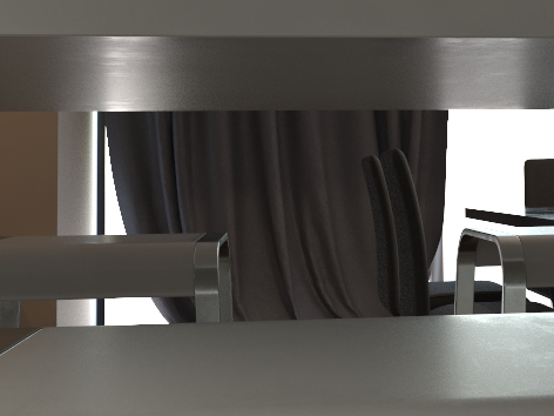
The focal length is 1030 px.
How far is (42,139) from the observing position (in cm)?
410

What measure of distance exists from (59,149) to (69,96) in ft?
10.5

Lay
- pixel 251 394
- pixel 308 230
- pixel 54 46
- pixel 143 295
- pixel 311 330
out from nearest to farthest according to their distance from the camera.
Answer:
pixel 251 394
pixel 311 330
pixel 54 46
pixel 143 295
pixel 308 230

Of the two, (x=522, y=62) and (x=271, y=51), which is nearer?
(x=271, y=51)

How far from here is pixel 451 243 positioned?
19.9 feet

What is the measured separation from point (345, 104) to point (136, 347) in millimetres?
670

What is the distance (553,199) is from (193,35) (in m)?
4.06

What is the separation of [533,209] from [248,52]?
10.7ft

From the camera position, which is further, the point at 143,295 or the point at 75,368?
the point at 143,295

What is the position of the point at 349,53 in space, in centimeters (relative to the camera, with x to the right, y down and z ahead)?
(5, -10, 68)

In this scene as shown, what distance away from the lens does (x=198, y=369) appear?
0.43 meters

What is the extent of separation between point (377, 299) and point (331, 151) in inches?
34.5

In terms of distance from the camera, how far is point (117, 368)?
44cm

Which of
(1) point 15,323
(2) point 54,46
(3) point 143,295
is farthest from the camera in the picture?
(1) point 15,323

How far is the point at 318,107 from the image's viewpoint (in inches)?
46.3

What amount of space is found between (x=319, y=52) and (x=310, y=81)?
0.65 ft

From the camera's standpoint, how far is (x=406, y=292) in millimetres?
2988

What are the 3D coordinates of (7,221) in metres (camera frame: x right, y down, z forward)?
(-1.02, 0.04, 4.11)

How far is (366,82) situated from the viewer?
881 mm

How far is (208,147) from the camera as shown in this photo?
5.66 m

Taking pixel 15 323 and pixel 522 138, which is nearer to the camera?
pixel 15 323

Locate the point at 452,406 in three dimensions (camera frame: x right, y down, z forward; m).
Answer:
(0.06, 0.07, 0.35)

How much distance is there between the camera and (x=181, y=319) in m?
5.77
